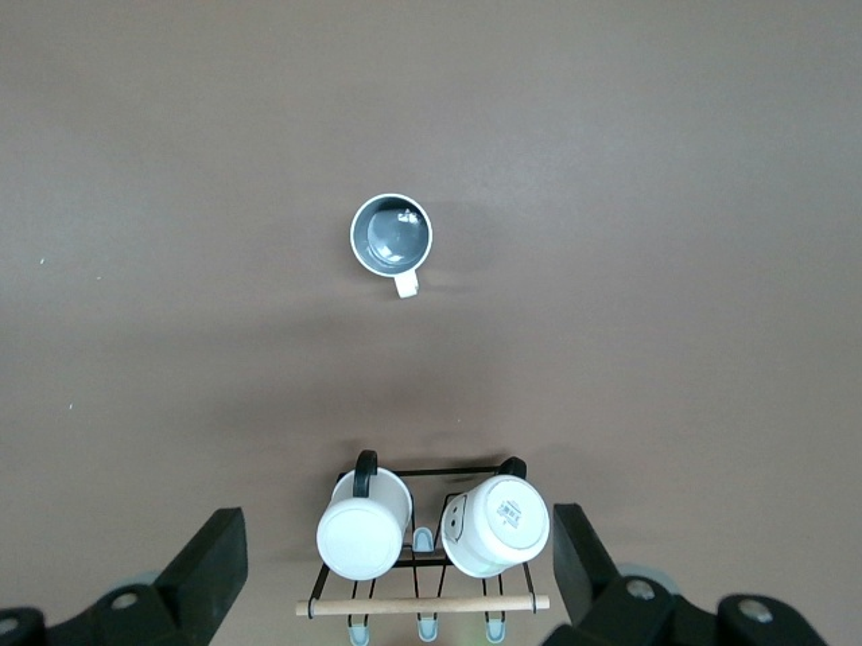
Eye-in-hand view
Q: Which direction, left or right, aligns the end effector with the mug rack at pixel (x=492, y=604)? Tell me briefly.
A: Right, as far as I can tell.
Q: find the forward offset of the mug rack from the fingertips along the gripper's axis
Tell me briefly.
A: I'd say 0.331 metres.
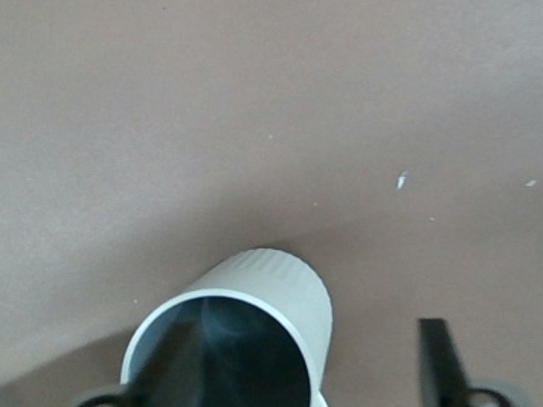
Q: Which direction, left or right, aligns the end effector with the cup? Tell me briefly.
A: Left, as far as I can tell.
Q: find the forward offset of the cup from the fingertips along the gripper's axis
Tell me briefly.
A: I'd say 0.136 metres.
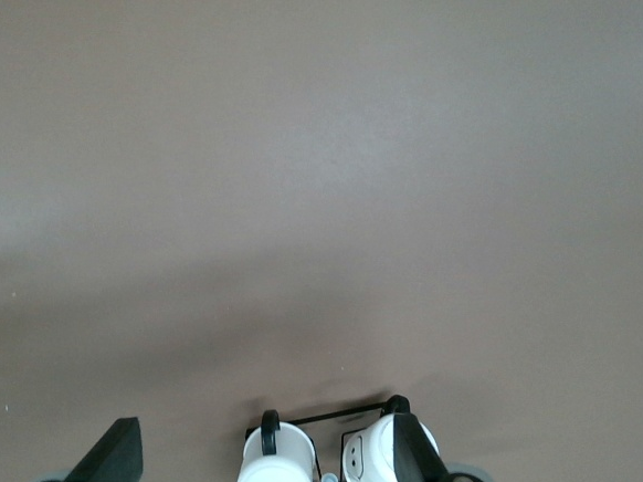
Q: find the forward offset of the cup at pixel (x=275, y=480) from the fingertips along the gripper's axis
Tell me briefly.
A: I'd say 0.291 metres.
